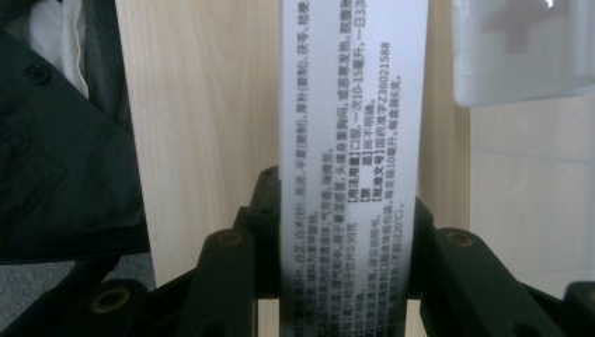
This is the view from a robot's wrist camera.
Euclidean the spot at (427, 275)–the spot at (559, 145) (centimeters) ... 21
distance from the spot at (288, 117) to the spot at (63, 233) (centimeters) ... 33
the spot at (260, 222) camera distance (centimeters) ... 8
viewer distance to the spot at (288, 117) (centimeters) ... 7
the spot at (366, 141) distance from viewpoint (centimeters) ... 7
